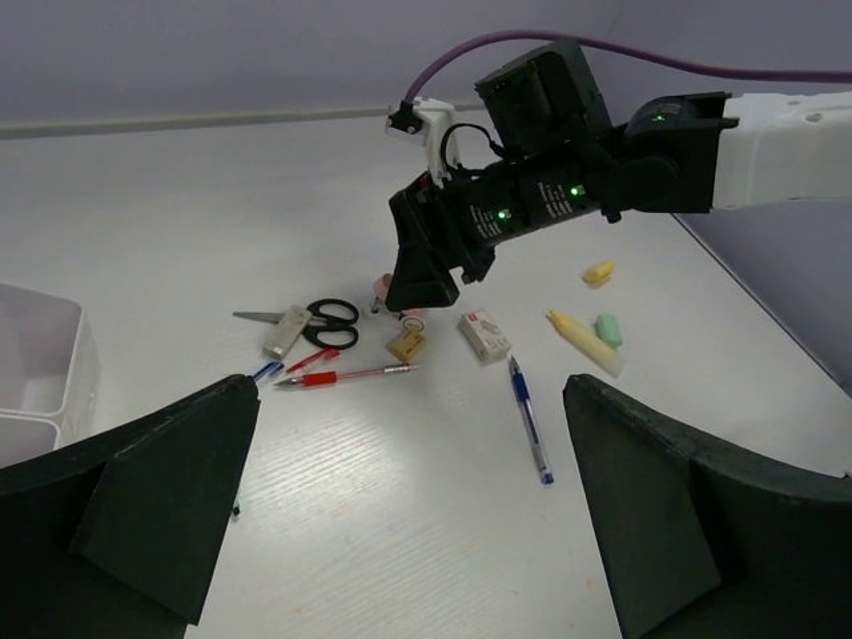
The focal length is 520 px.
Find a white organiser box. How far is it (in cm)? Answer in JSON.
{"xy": [48, 356], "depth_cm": 38.4}
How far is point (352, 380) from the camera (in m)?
0.47
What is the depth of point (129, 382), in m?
0.41
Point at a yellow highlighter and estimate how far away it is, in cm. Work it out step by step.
Pixel: (583, 340)
Opposite edges: (548, 310), (620, 369)
Size in pixels = √((620 − 548)² + (369 − 310)²) = 93 px
Actual size ≈ 10.3 cm
Depth = focal length × actual size ÷ size in pixels = 520 × 10.3 ÷ 93 = 57.6 cm
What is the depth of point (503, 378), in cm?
52.9
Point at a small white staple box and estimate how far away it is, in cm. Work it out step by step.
Pixel: (481, 329)
Opposite edges: (469, 312), (500, 359)
Size in pixels = √((500 − 469)² + (359 − 312)²) = 56 px
Actual size ≈ 5.8 cm
Depth = focal length × actual size ÷ size in pixels = 520 × 5.8 ÷ 56 = 53.9 cm
